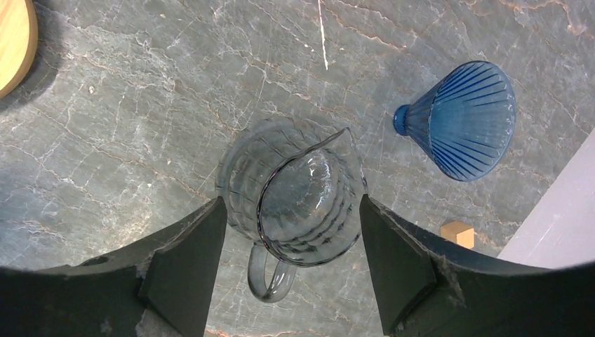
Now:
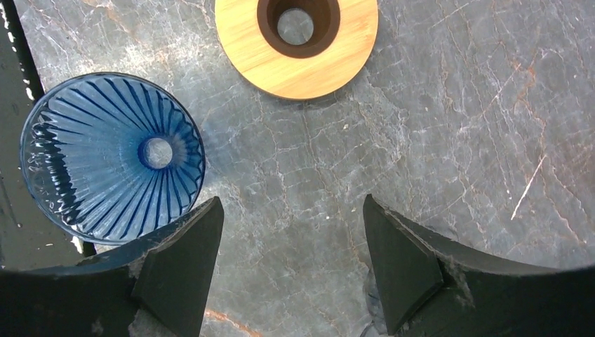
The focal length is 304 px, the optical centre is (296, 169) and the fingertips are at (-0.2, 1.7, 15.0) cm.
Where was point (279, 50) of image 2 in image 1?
out of view
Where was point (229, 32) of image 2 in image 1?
out of view
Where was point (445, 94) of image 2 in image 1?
out of view
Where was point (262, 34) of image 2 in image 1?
out of view
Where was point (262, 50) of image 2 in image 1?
out of view
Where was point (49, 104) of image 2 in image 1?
out of view
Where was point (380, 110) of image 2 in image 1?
[114, 49]
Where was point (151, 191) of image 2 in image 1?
out of view
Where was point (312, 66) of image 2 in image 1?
out of view
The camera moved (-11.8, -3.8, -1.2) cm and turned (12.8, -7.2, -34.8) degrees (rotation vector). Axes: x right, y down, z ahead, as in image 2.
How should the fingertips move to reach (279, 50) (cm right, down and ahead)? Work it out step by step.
Same point in image 1: out of view, so can't triangulate
Depth by eye: about 22.0 cm
Right of the camera = (x - centre x) * depth / focal length = (279 - 296) * 22.0 / 304 = -1.2 cm
Down from the camera = (y - centre y) * depth / focal length = (50 - 169) * 22.0 / 304 = -8.6 cm
From the fingertips = (right, down, depth) - fingertips = (-1.2, -8.6, 22.0) - (-0.2, 1.7, 15.0) = (-1.0, -10.3, 7.0) cm
Would closing now pinch that exact spot? no
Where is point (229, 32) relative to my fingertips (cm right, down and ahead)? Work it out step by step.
Same point in image 1: out of view, so can't triangulate
Depth by eye: about 21.5 cm
Right of the camera = (x - centre x) * depth / focal length = (229 - 296) * 21.5 / 304 = -4.7 cm
Down from the camera = (y - centre y) * depth / focal length = (32 - 169) * 21.5 / 304 = -9.7 cm
From the fingertips = (right, down, depth) - fingertips = (-4.7, -9.7, 21.5) - (-0.2, 1.7, 15.0) = (-4.5, -11.4, 6.5) cm
Would closing now pinch that exact spot? no
